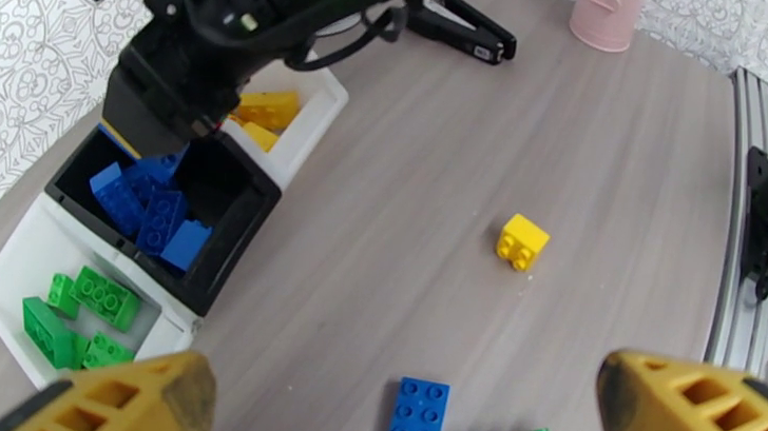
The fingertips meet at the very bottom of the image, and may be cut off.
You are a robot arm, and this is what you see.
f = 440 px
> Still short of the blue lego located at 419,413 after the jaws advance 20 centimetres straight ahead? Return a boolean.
False
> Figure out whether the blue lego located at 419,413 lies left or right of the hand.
My answer: right.
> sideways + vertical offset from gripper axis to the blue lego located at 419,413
The gripper should go 1.2 centimetres right and 16.3 centimetres down.
